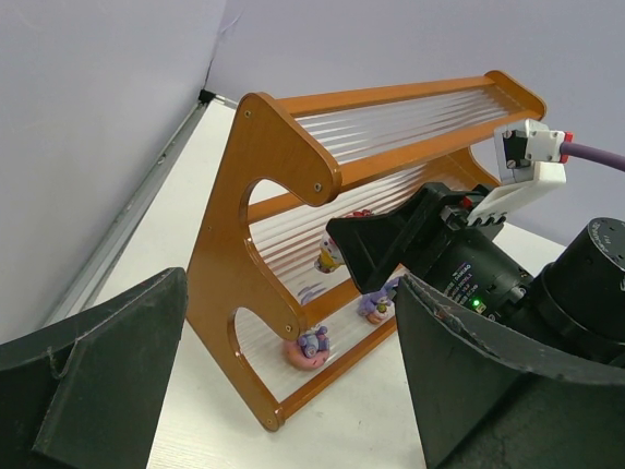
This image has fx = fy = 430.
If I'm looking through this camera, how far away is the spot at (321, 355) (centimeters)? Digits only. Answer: 52.3
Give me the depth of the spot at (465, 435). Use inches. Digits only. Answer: 3.4
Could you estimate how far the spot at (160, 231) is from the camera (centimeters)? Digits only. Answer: 58.5
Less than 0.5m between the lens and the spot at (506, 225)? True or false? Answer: False.
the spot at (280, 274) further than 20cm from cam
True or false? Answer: True.
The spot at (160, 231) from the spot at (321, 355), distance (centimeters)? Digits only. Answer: 27.3
